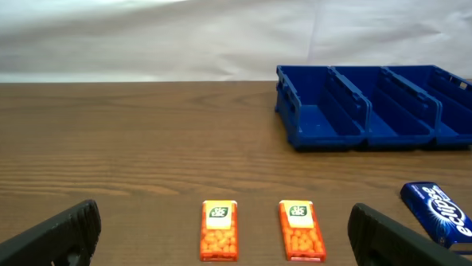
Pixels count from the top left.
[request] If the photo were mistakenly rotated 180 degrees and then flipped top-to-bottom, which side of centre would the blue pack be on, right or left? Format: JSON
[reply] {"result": "left"}
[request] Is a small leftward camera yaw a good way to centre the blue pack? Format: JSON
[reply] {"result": "no"}
